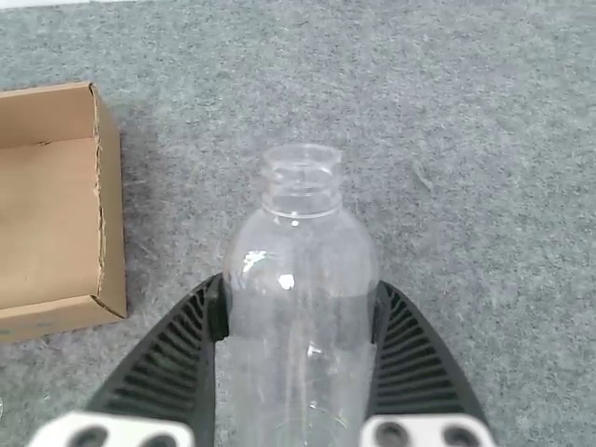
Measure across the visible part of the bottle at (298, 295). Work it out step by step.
Physical size ≈ 4.4 cm
Edge pixels: (227, 295), (374, 295)
Size in the image = 374 - 227 = 147 px
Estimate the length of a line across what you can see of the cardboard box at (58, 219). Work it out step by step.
Physical size ≈ 16.0 cm
Edge pixels: (53, 87), (63, 329)
Size in the image = sqrt((63 - 53)^2 + (329 - 87)^2) = 242 px
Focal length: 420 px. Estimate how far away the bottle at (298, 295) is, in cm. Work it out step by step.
Distance from the camera = focal length * physical size / size in the image = 420 * 4.4 / 147 = 12.6 cm
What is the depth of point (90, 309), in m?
0.24
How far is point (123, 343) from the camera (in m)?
0.27
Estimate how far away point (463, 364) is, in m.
0.26
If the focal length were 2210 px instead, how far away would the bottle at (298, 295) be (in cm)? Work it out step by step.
Distance from the camera = focal length * physical size / size in the image = 2210 * 4.4 / 147 = 66.1 cm
